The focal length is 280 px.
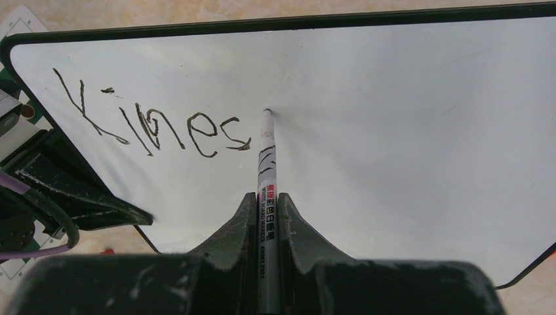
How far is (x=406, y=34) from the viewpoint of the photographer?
0.145 metres

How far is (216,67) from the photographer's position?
0.562 ft

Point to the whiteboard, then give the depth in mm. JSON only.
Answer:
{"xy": [406, 131], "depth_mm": 185}

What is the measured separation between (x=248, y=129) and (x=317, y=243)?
13.2 cm

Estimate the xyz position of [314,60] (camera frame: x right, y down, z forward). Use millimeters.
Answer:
(21, -56, 160)

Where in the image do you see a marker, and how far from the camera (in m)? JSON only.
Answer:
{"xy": [265, 154], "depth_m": 0.151}

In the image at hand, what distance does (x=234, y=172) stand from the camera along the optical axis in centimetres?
23.6

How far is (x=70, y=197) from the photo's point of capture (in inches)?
10.26

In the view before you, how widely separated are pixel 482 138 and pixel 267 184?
5.83 inches

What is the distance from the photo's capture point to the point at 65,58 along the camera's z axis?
0.179m

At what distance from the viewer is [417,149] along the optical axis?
0.194 m

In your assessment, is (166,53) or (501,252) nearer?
(166,53)

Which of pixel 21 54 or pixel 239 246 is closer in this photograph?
pixel 239 246

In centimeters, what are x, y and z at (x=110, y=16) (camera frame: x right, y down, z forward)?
(-25.8, -21.9, 43.1)

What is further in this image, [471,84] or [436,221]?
[436,221]

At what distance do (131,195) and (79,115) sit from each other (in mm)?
97

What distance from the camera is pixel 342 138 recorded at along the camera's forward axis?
0.642ft

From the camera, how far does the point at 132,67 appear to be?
178 mm

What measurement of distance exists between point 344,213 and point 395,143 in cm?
8.8
